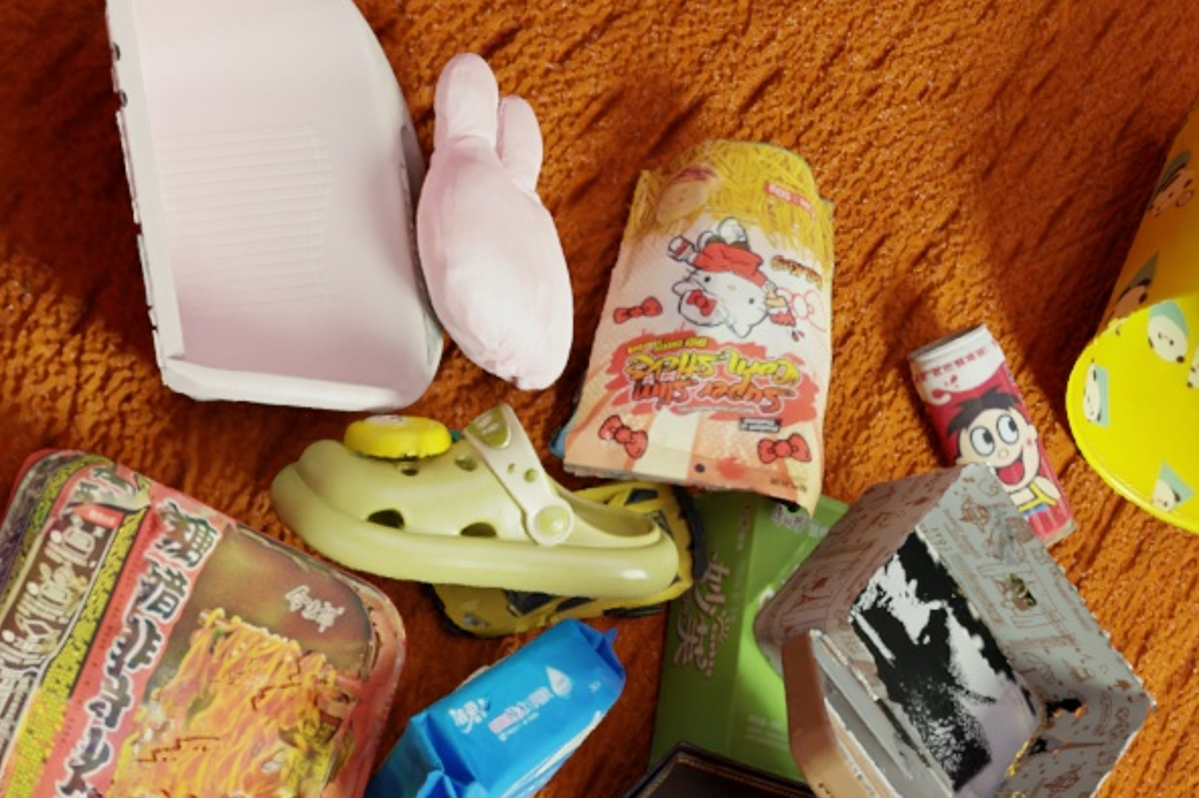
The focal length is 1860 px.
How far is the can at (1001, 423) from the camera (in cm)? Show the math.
Opposite edges: (957, 331), (1047, 545)
Actual span ≈ 13.7 cm
Apparent span = √((1047 − 957)² + (545 − 331)²) = 232 px
Distance = focal length × actual span ÷ apparent span = 1860 × 13.7 ÷ 232 = 109.8 cm
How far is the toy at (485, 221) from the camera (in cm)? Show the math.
Opposite edges: (457, 54), (523, 390)
Actual span ≈ 16.8 cm
Apparent span = √((523 − 457)² + (390 − 54)²) = 342 px
Distance = focal length × actual span ÷ apparent span = 1860 × 16.8 ÷ 342 = 91.4 cm
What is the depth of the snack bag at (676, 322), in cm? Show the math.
Opposite edges: (714, 139), (714, 488)
Actual span ≈ 17.9 cm
Apparent span = 488 − 139 = 349 px
Distance = focal length × actual span ÷ apparent span = 1860 × 17.9 ÷ 349 = 95.4 cm
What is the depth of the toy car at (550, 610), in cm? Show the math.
Opposite edges: (428, 589), (690, 550)
Actual span ≈ 13.2 cm
Apparent span = √((690 − 428)² + (589 − 550)²) = 265 px
Distance = focal length × actual span ÷ apparent span = 1860 × 13.2 ÷ 265 = 92.6 cm
